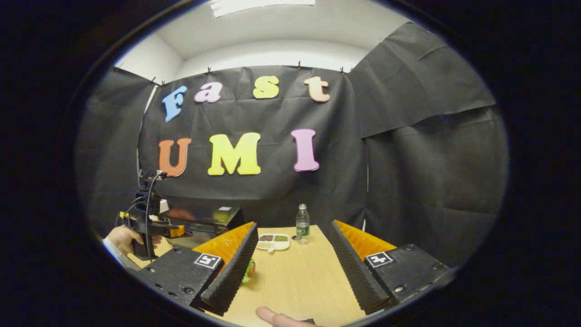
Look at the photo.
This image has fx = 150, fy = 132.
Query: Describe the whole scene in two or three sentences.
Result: A fisheye view shows a light wooden table in a small area surrounded by black curtains, with large colourful letters reading "Fast UMI" on the back curtain. On the table are a clear bottle, a pale sectioned tray and some dark equipment on the left, where a hand is also visible. Two dark gripper jaws with orange inner parts reach in from the bottom of the view.
Query: Estimate the distance from the camera to pixel (403, 172). [inches] A rough figure will do.
Result: 23 inches
Query: Tell me the distance from the viewpoint to the point located at (204, 217). [inches] A rough figure will do.
Result: 18 inches
Query: How much more remote from the camera is pixel (307, 191) than pixel (390, 118)? [inches] A rough figure will do.
Result: 10 inches
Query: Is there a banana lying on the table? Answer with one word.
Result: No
